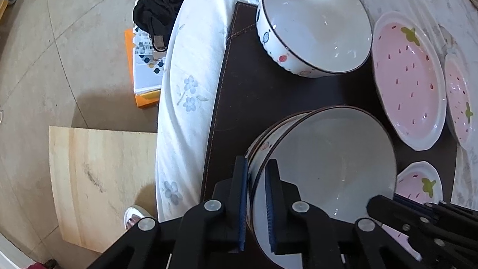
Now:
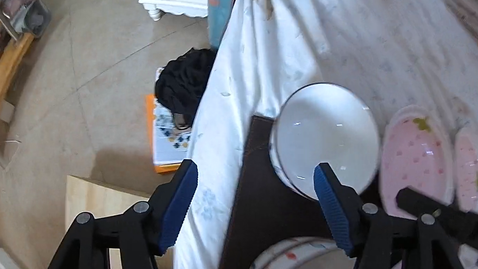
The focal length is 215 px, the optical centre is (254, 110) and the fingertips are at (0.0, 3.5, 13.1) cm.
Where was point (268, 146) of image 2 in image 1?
[254, 30]
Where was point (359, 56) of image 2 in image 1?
out of view
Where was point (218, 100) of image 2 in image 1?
out of view
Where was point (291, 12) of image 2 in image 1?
out of view
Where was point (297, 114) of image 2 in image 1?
out of view
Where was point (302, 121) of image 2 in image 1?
[290, 2]
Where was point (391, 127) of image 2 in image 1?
[379, 27]
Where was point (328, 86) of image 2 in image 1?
out of view
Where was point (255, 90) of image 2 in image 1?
out of view
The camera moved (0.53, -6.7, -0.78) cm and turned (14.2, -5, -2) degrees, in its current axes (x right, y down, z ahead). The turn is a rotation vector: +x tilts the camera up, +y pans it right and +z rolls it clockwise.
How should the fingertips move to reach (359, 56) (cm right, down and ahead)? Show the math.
Same point in image 1: out of view, so can't triangulate
Depth ≈ 30.2 cm
Right of the camera ≈ 16.4 cm
Down from the camera ≈ -8.5 cm
Offset = (right, down, depth) - fingertips = (16.4, -8.5, 30.2) - (0.0, 3.5, 13.1) = (16.4, -12.0, 17.1) cm
Is that point where the fingertips would close? no
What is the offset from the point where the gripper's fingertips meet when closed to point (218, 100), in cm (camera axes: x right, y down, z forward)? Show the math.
Same point in image 1: out of view, so can't triangulate
Depth ≈ 25.0 cm
Right of the camera = (x - centre x) × depth / focal length = (218 - 254) × 25.0 / 215 = -4.2 cm
Down from the camera = (y - centre y) × depth / focal length = (100 - 110) × 25.0 / 215 = -1.2 cm
Offset = (right, down, depth) - fingertips = (-4.2, -1.2, 25.0) - (0.0, 3.5, 13.1) = (-4.2, -4.7, 11.9) cm
Is that point where the fingertips would close? no
